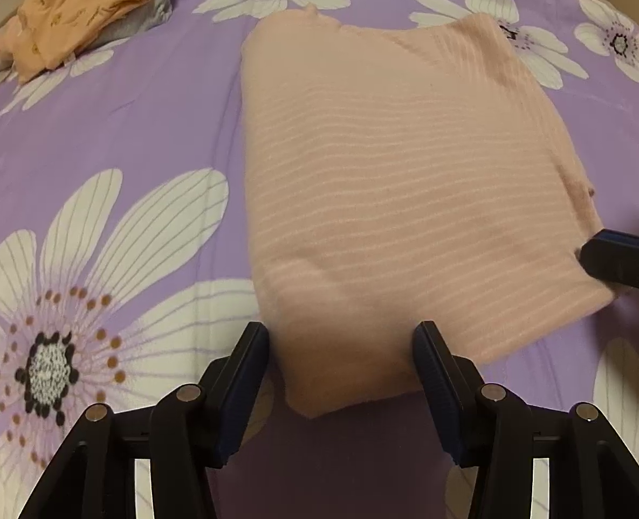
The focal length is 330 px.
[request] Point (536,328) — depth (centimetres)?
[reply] 11.4 cm
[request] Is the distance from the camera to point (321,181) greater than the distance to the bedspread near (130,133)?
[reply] no
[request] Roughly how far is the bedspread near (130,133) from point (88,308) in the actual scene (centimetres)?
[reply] 13.5 cm
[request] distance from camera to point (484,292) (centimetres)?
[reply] 12.0 cm
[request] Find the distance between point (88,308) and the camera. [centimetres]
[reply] 13.7 cm
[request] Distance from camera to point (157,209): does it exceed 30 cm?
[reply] no
